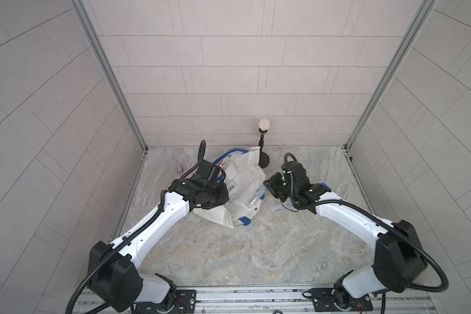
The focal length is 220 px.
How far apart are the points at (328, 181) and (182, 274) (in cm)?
78.3
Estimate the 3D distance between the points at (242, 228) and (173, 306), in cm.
36.5
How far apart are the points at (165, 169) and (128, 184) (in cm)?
20.2
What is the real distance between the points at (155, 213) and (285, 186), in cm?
42.5
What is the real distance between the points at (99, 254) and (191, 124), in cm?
83.4
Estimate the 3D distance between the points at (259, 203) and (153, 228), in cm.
51.7
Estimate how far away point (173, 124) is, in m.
1.150
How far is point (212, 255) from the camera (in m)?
0.844
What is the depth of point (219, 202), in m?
0.708
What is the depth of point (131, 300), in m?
0.442
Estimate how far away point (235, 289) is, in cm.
77.1
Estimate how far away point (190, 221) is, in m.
0.935
